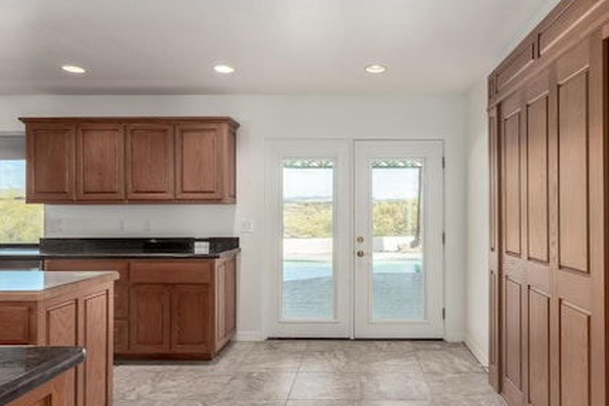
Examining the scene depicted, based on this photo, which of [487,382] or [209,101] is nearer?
[487,382]

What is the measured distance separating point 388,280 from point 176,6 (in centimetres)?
328

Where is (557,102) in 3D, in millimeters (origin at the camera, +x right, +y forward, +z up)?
(1284, 2463, 509)

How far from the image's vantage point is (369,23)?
3080 mm

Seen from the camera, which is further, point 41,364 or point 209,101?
point 209,101

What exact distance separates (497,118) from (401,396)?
2.08 metres

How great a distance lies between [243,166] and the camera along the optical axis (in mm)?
5226

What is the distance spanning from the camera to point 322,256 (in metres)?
5.17

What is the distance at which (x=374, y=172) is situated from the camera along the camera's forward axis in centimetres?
510

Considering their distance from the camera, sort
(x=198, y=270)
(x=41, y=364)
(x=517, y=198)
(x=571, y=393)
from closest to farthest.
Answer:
(x=41, y=364), (x=571, y=393), (x=517, y=198), (x=198, y=270)

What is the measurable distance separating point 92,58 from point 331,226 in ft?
8.38

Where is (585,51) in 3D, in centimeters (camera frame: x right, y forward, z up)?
(125, 215, 67)

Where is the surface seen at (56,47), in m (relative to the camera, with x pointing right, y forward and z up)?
(-1.75, 3.80, 1.11)

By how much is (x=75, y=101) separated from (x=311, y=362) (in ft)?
11.5

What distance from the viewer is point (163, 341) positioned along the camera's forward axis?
4.58 metres

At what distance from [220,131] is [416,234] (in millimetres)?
2164

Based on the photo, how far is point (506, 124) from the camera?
3.35 metres

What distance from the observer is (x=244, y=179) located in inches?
205

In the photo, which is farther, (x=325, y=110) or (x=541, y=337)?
(x=325, y=110)

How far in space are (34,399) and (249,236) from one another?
13.0 feet

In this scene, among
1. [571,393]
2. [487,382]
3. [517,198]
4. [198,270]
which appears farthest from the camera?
[198,270]

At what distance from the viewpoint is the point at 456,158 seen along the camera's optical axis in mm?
4981

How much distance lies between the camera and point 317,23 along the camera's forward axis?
3.12 metres
